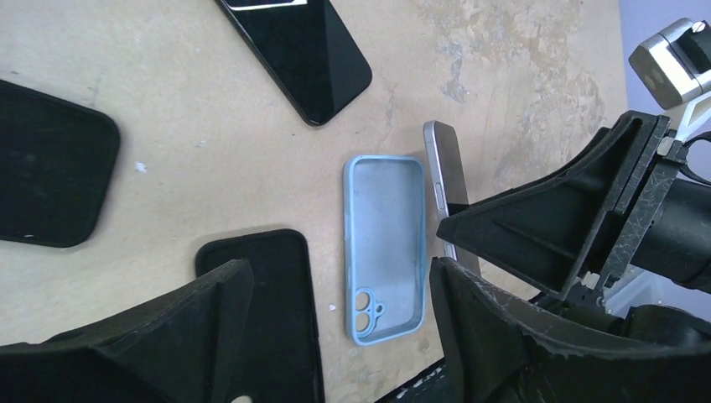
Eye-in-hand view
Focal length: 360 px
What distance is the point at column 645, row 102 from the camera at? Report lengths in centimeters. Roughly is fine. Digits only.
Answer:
53
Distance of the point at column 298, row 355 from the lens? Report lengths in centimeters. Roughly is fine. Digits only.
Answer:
26
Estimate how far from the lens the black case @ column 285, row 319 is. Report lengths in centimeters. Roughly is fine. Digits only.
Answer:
26
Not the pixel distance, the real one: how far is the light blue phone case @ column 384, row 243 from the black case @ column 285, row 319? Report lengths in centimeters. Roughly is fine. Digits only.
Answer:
10
